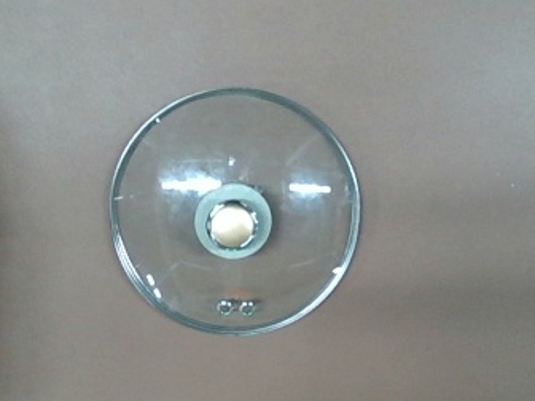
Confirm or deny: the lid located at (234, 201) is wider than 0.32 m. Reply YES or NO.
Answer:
NO
